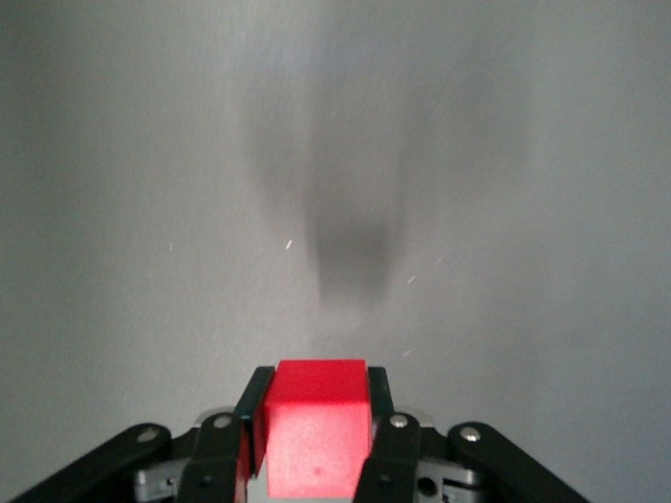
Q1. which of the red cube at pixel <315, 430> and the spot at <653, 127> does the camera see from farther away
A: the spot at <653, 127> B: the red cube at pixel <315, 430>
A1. A

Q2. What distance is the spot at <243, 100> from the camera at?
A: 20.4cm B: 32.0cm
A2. A

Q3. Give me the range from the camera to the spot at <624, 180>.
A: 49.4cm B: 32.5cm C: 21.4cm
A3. C

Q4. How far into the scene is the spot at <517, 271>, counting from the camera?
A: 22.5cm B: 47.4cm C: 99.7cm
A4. A

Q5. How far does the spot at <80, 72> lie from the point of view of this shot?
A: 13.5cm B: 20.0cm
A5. B

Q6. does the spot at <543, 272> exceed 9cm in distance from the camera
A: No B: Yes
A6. B

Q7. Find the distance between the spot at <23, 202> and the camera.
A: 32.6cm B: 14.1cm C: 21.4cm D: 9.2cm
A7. C

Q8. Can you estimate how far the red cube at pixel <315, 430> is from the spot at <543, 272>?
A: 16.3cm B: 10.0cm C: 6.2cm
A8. A

